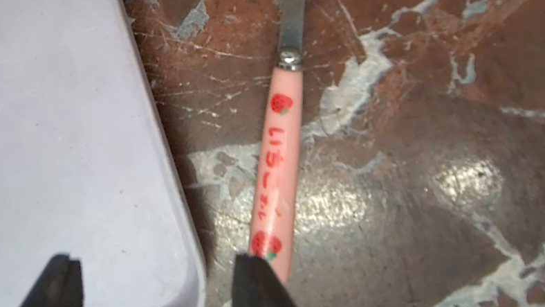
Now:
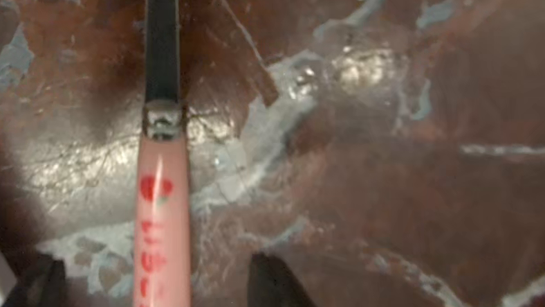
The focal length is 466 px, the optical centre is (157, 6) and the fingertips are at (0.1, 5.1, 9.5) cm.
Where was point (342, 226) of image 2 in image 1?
[411, 164]
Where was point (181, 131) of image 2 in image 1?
[300, 71]
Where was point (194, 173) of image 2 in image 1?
[306, 106]
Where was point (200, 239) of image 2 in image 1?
[304, 162]
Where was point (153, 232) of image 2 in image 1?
[277, 135]
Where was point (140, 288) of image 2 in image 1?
[262, 181]
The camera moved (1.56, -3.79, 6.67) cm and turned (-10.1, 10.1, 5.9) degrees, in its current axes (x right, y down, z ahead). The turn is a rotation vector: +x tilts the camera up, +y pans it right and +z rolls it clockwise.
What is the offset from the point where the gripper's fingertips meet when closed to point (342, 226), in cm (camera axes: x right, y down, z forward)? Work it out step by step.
Same point in image 1: (411, 164)
Lens distortion: small
With the camera's turn undone = (411, 164) rotated by (10.1, -10.1, -5.9) degrees = (315, 49)
Parallax in y = 49 - 226 = -177 px
Pixels from centre = 49 - 6 = 43 px
Depth = (focal length * move down - pixels from centre * move ahead) / parallax = (466 * (-3.79) - 43 * 6.67) / (-177) = (-1766.14 - 286.81) / (-177) = -2052.95 / (-177) = 11.6 cm
Right of the camera ≈ 4.6 cm
Down from the camera ≈ 5.1 cm
From the fingertips = (right, down, depth) - fingertips = (4.6, 5.1, 11.6) - (0.1, 5.1, 9.5) = (4.5, 0.0, 2.1) cm
Between the fingers? no
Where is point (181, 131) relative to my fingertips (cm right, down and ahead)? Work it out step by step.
Same point in image 1: (300, 71)
Lens distortion: small
With the camera's turn undone = (300, 71) rotated by (10.1, -10.1, -5.9) degrees = (215, -23)
Parallax in y = -23 - 131 = -154 px
Pixels from centre = -23 - 6 = -29 px
Depth = (focal length * move down - pixels from centre * move ahead) / parallax = (466 * (-3.79) - (-29) * 6.67) / (-154) = (-1766.14 - (-193.43)) / (-154) = -1572.71 / (-154) = 10.2 cm
Right of the camera ≈ 0.5 cm
Down from the camera ≈ 2.6 cm
From the fingertips = (right, down, depth) - fingertips = (0.5, 2.6, 10.2) - (0.1, 5.1, 9.5) = (0.4, -2.5, 0.7) cm
Between the fingers? no
